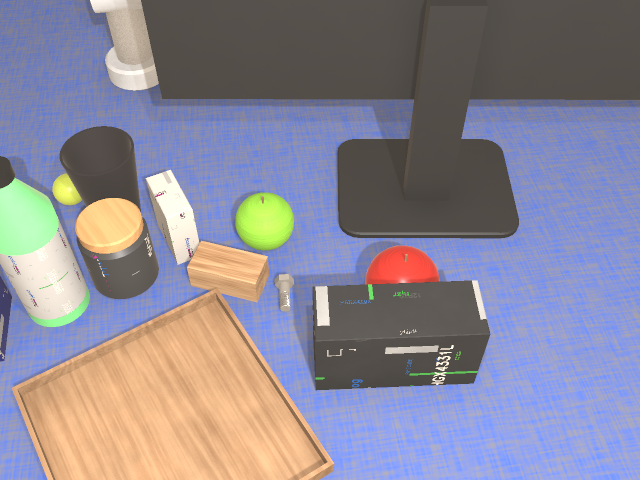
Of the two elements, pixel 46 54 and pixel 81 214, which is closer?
pixel 81 214

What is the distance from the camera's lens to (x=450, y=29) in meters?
0.694

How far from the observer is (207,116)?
999 mm

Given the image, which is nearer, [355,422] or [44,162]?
[355,422]

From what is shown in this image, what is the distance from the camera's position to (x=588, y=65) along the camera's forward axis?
75.7 centimetres

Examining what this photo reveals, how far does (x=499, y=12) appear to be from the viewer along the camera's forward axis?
2.326ft

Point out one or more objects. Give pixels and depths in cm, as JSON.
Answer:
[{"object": "jar", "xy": [117, 248], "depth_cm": 73.1}, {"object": "bolt", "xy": [284, 290], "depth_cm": 78.6}]

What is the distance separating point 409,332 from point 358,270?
7.01 inches

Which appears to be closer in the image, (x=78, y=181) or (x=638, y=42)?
(x=638, y=42)

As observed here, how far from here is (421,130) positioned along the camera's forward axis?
2.603 ft

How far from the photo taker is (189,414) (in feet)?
2.309

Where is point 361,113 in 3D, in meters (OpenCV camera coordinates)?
(0.059, -0.179, 1.003)

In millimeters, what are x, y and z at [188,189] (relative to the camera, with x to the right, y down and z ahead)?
(-168, -65, 907)

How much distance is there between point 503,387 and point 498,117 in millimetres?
427

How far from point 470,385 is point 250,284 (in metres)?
0.255

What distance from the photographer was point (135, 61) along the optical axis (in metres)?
1.015

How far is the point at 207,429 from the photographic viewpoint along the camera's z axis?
694mm

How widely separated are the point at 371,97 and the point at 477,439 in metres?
0.380
